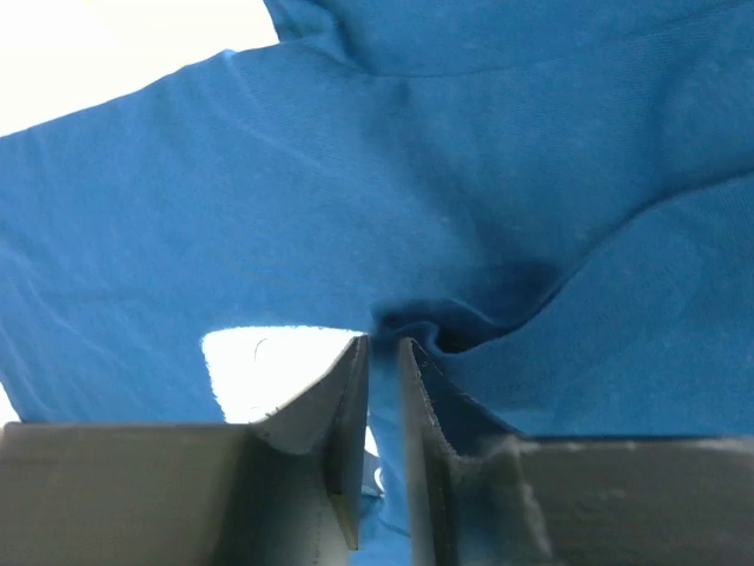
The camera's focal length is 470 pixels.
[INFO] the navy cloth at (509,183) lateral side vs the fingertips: Right
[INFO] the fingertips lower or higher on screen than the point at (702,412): Higher
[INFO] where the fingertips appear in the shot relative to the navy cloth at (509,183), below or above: Below
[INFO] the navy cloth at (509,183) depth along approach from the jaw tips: 4.1cm
